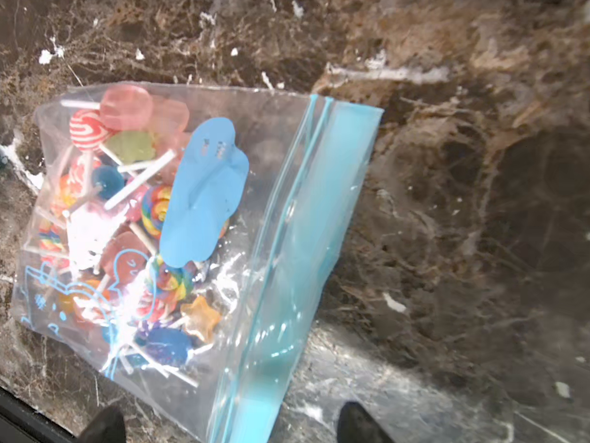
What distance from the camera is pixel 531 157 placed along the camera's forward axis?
0.125m

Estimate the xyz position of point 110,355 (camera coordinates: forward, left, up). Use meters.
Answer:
(0.139, 0.088, -0.060)

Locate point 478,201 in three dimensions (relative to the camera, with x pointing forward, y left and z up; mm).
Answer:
(130, -62, 6)

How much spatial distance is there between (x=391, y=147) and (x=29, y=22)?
0.206 metres

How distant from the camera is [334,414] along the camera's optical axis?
147mm

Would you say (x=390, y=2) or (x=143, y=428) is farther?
(x=143, y=428)

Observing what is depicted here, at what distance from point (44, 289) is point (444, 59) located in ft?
0.666

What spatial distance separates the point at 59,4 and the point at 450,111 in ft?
0.650

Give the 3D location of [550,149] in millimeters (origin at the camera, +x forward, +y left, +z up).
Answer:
(124, -79, 21)

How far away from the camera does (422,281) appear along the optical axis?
13.5 centimetres

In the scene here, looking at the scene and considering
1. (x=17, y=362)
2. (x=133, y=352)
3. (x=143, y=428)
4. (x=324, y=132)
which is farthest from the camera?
(x=17, y=362)

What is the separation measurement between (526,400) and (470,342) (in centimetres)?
2.5

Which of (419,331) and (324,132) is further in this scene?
(419,331)

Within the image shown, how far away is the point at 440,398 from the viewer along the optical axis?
138mm

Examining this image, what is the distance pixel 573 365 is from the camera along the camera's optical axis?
128 mm

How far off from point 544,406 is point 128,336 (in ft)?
0.526

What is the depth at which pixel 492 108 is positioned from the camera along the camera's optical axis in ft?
0.415

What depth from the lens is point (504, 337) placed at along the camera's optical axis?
131 mm

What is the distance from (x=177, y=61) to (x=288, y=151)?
79mm

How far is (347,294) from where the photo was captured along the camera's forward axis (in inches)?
5.57

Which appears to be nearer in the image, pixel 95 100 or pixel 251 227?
pixel 251 227

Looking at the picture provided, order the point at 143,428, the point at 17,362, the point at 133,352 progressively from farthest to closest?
the point at 17,362 > the point at 143,428 > the point at 133,352

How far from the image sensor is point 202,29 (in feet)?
0.474
